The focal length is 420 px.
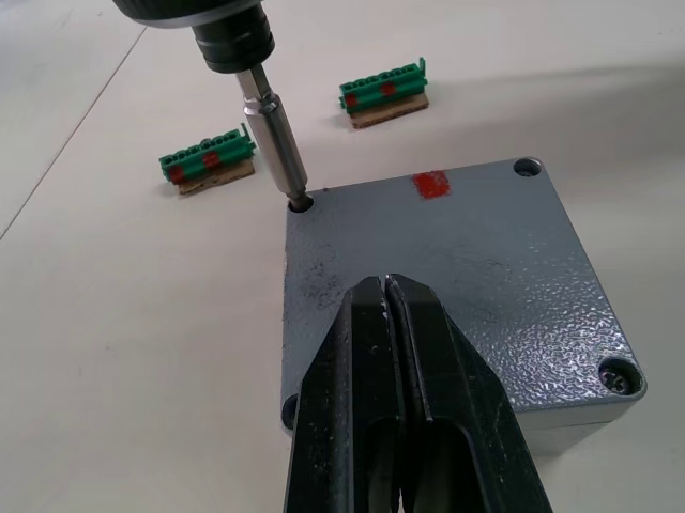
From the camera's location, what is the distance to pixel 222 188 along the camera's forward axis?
0.223 meters

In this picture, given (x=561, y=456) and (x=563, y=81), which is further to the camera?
(x=563, y=81)

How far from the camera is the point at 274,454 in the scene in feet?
0.475

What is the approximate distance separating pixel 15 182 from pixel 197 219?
140mm

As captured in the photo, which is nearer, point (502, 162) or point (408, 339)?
point (408, 339)

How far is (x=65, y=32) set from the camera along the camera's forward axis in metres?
0.362

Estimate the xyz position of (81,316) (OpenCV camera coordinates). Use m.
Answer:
(-0.122, 0.028, 0.191)

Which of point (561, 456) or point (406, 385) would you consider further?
point (561, 456)

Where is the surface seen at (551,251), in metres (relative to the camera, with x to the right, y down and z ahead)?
(0.054, -0.001, 0.109)

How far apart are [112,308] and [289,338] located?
0.425 ft

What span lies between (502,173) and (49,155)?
280mm

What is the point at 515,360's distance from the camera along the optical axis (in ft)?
0.311

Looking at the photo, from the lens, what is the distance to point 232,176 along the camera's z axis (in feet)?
0.734

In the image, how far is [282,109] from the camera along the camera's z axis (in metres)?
0.105

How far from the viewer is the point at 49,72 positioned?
0.328 m

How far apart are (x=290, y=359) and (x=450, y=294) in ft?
0.141

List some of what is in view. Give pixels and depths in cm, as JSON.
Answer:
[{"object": "screw", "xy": [617, 375], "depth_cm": 9.1}, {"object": "lid", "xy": [450, 290], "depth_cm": 10.7}]

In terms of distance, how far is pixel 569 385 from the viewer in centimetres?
9.0
